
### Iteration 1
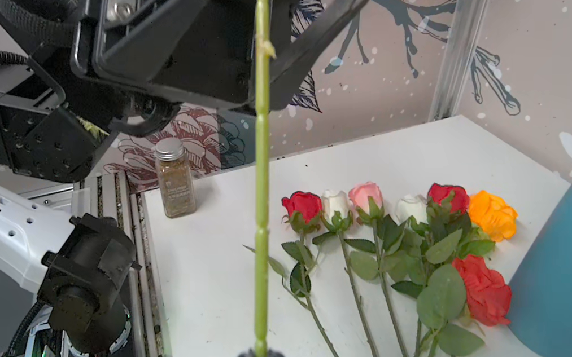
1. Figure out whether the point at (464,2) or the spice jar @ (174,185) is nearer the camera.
The closer one is the spice jar @ (174,185).
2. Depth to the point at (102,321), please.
About 39.3 centimetres.
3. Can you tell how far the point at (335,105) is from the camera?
That's 81.9 centimetres.
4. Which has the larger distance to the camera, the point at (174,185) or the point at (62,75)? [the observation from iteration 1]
The point at (174,185) is further away.
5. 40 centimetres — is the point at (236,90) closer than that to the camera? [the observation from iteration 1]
yep

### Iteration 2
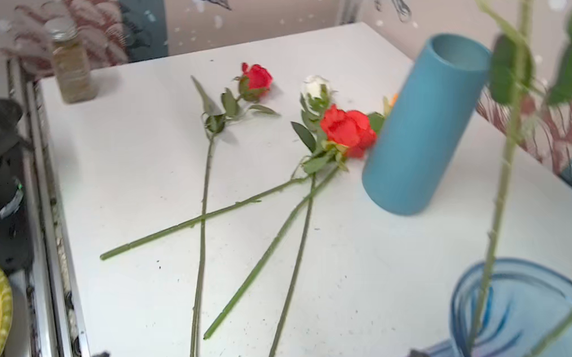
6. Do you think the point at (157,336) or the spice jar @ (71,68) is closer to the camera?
Should be the point at (157,336).

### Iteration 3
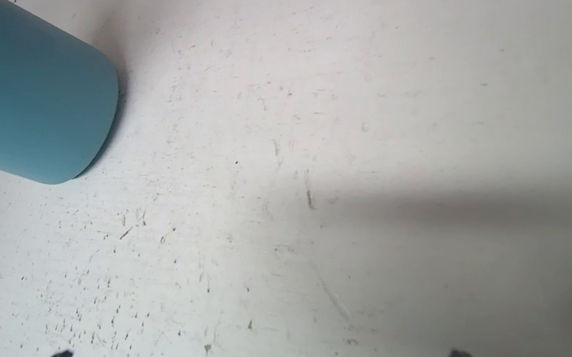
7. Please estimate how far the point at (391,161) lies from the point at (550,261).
They're about 6.0 centimetres apart.
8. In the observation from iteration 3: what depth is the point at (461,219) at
About 14.3 centimetres from the camera.
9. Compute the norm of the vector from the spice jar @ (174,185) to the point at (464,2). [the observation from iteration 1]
Approximately 67.6 centimetres.

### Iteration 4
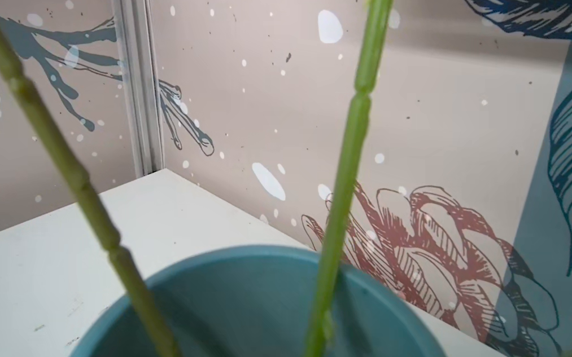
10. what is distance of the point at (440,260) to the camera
Estimated at 38.4 centimetres.
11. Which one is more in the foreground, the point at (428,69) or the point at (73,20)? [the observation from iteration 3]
The nearer one is the point at (428,69).

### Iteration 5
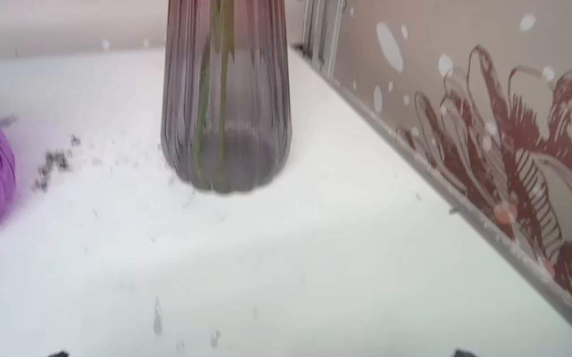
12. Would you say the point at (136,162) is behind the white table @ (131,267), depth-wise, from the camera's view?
yep
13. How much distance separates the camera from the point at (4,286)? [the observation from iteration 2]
Around 36.4 centimetres.
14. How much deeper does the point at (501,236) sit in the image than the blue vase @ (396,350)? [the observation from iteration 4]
26.0 centimetres more distance.
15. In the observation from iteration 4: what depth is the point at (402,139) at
It's 37.5 centimetres away.
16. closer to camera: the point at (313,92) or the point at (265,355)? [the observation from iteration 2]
Going with the point at (265,355).
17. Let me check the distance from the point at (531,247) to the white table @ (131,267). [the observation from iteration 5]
I get 30.3 centimetres.
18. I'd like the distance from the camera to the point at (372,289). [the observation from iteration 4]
The point at (372,289) sits about 8.7 centimetres away.
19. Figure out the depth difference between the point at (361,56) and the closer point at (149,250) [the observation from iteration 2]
It's 35.8 centimetres deeper.
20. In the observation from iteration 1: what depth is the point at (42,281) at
33.6 centimetres, roughly.
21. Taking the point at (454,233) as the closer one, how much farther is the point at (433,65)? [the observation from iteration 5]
Roughly 10.0 centimetres.
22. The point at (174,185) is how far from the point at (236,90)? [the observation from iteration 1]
~42.2 centimetres
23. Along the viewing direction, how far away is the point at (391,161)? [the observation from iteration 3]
I'd estimate 16.0 centimetres.
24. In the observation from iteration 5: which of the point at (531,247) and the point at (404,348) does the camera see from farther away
It would be the point at (531,247).
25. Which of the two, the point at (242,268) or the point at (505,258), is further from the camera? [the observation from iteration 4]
The point at (505,258) is further.
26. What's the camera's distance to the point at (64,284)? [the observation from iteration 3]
It's 24.2 centimetres away.
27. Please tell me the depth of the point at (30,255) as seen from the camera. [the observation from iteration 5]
Roughly 22.4 centimetres.
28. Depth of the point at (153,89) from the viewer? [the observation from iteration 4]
Roughly 62.2 centimetres.
